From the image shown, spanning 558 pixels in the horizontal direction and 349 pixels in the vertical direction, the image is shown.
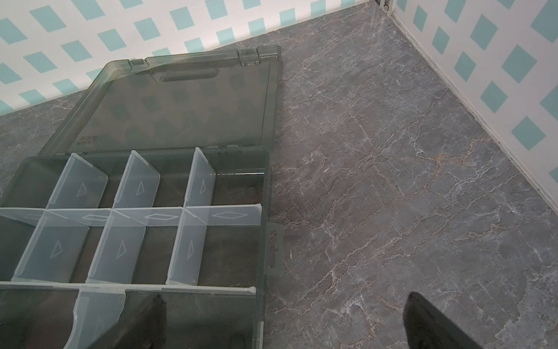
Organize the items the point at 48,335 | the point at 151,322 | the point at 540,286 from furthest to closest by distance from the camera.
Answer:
the point at 48,335 > the point at 540,286 > the point at 151,322

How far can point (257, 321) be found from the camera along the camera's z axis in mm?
191

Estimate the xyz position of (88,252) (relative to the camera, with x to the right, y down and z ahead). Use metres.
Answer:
(-0.215, 0.083, 0.287)

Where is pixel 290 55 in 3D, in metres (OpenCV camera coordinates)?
(0.019, -0.180, 0.394)

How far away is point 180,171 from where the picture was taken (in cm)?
30.5

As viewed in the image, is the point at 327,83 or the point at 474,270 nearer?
the point at 474,270

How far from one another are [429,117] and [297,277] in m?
0.244

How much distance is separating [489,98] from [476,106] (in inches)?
1.00

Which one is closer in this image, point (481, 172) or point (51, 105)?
point (481, 172)

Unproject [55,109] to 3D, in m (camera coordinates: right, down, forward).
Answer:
(-0.366, -0.101, 0.412)

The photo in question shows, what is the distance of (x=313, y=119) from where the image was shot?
0.331 m

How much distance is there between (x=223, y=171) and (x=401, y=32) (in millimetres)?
341

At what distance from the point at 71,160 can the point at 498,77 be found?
1.694 ft

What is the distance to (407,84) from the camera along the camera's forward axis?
0.335 metres

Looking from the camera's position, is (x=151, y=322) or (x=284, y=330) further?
(x=284, y=330)

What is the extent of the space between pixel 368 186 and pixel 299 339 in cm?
16.1

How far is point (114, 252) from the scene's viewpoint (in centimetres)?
24.2

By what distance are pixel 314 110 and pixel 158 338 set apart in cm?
29.5

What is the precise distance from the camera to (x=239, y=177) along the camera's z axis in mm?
302

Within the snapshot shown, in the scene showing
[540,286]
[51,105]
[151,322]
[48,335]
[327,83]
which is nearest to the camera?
[151,322]

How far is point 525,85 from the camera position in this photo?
0.907 feet

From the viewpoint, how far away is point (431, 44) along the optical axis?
399 mm

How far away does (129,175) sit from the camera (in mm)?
264
